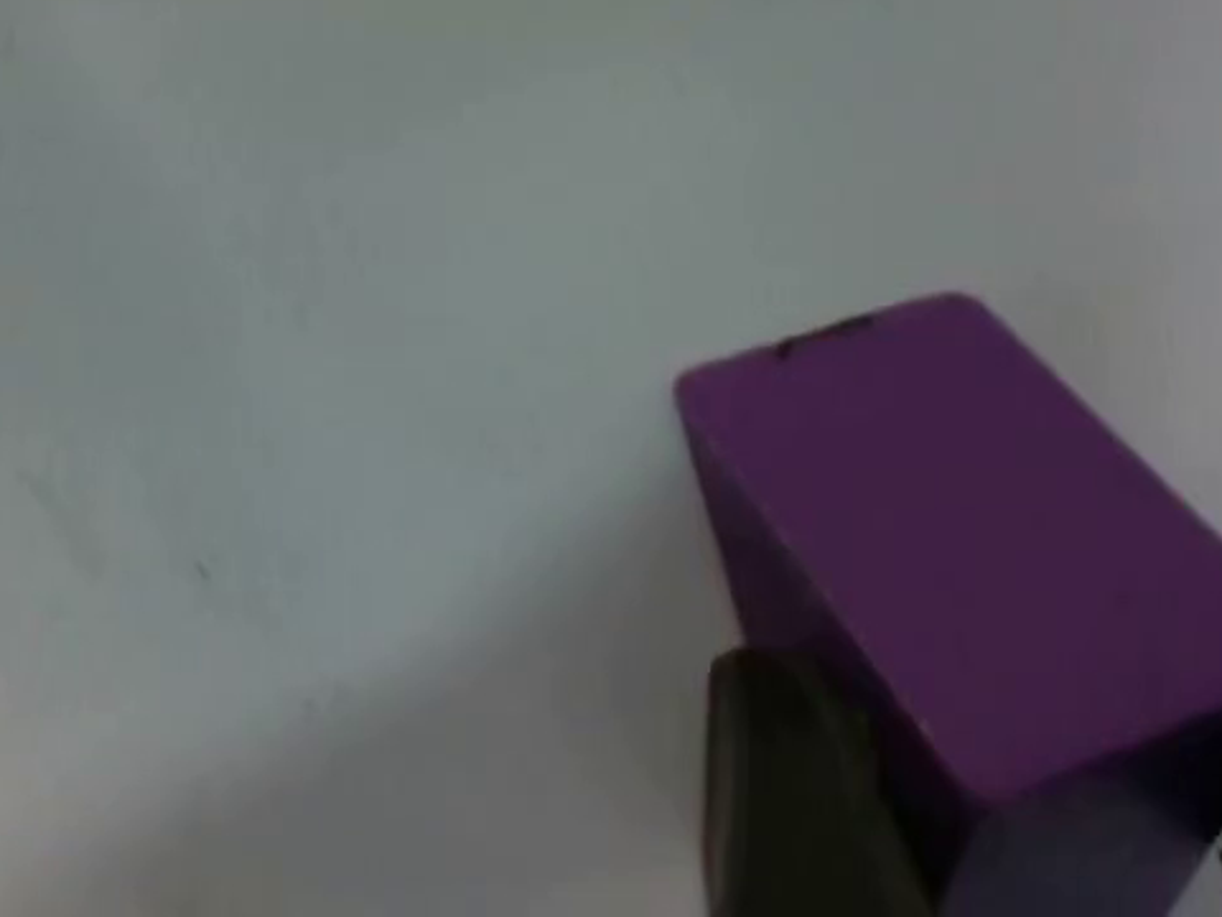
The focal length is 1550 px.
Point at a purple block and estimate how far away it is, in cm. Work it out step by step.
Position in the image: (935, 523)
Endpoints: (810, 337), (1191, 872)
Size in pixels = √((1191 - 810)² + (872 - 337)²) = 657 px
Physical size ≈ 5.1 cm
Depth = focal length · physical size / size in pixels = 1550 · 5.1 / 657 = 12.0 cm
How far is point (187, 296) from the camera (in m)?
0.117
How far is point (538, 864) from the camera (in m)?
0.120
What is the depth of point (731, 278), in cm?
13.0
